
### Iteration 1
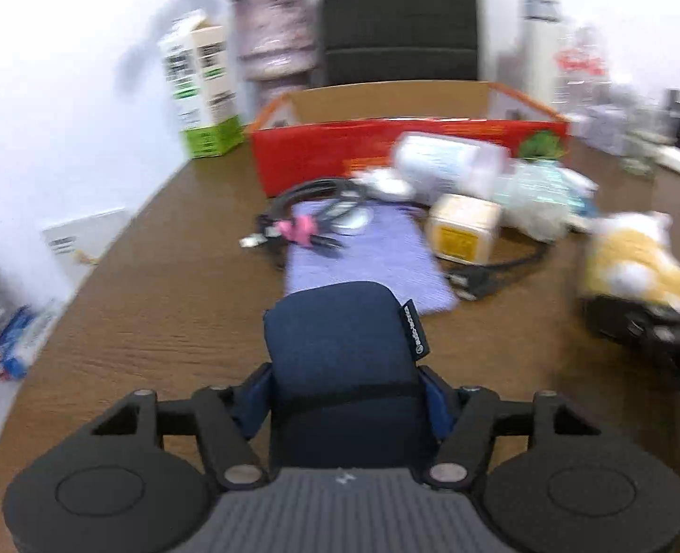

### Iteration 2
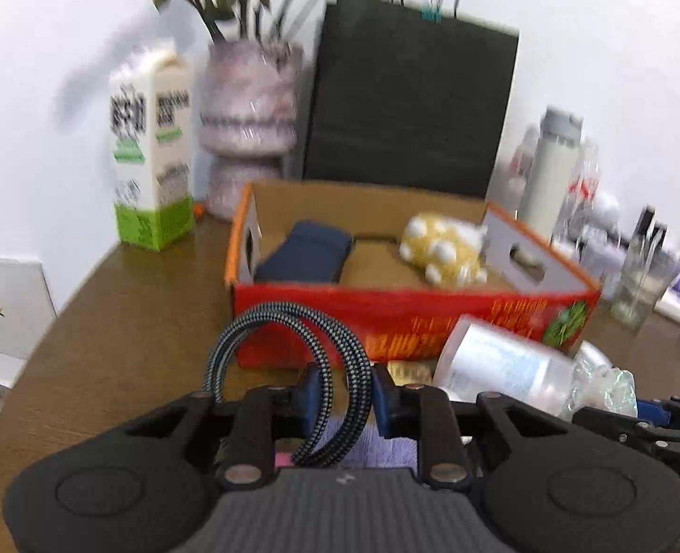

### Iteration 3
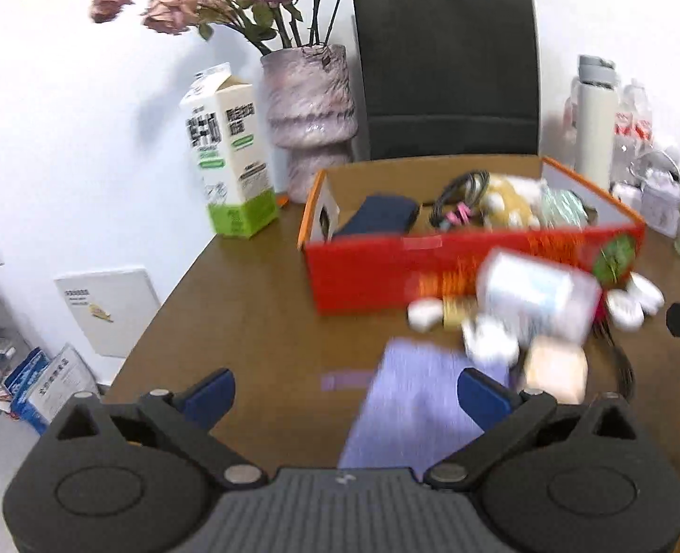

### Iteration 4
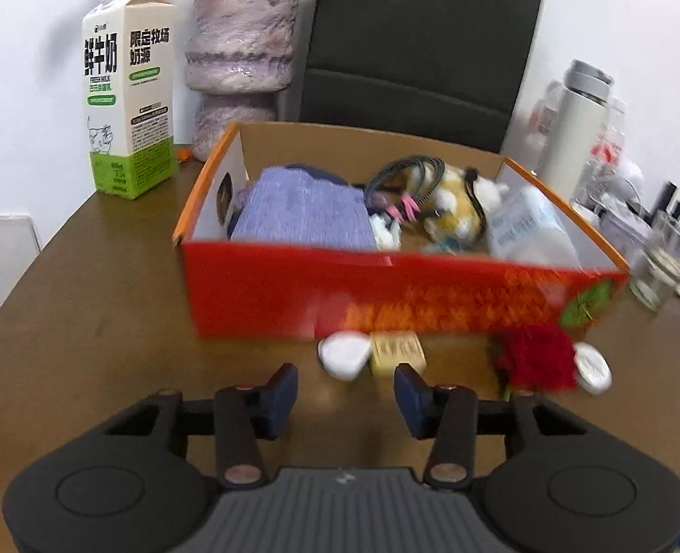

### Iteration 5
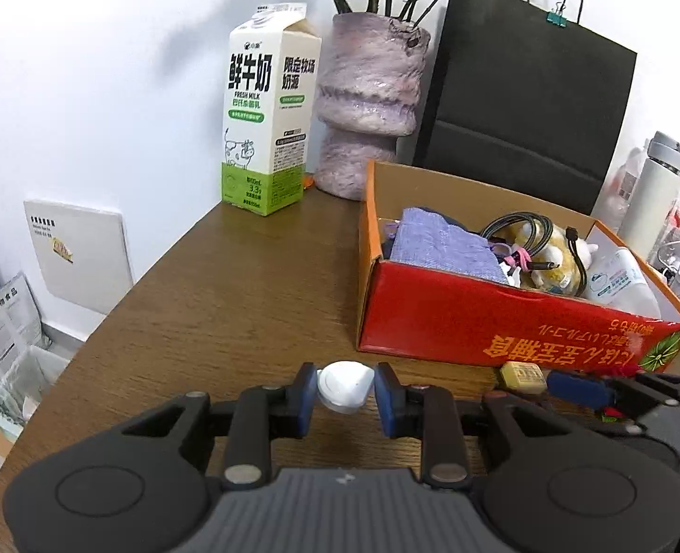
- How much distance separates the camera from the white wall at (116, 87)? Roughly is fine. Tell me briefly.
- Around 20 in.
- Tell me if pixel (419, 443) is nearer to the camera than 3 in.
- No
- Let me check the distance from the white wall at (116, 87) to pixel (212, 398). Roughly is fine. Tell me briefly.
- Around 26 in.
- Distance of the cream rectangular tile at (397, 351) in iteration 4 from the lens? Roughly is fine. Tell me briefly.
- About 8 in from the camera.
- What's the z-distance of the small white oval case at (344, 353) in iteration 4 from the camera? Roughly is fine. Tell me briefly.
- 8 in or so.
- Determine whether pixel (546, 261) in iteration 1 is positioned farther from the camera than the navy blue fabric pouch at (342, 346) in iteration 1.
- Yes
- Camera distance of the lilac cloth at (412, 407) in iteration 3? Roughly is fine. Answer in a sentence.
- I'd estimate 8 in.
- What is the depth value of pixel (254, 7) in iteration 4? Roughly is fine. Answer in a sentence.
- It's roughly 11 in from the lens.
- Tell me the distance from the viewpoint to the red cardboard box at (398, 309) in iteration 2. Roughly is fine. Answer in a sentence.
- It's roughly 9 in from the lens.
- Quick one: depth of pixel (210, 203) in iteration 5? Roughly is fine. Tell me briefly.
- Looks like 24 in.
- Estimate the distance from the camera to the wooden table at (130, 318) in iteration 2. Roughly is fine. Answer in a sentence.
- That's 10 in.
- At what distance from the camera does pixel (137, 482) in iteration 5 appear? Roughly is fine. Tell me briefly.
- Maybe 2 in.
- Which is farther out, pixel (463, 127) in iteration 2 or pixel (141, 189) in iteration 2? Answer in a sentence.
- That would be pixel (463, 127) in iteration 2.
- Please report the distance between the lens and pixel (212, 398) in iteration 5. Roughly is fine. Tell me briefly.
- Looks like 7 in.
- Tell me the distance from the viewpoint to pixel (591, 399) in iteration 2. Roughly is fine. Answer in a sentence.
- That's 7 in.
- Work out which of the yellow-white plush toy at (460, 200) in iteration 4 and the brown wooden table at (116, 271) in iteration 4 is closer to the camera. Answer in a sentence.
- That would be the brown wooden table.
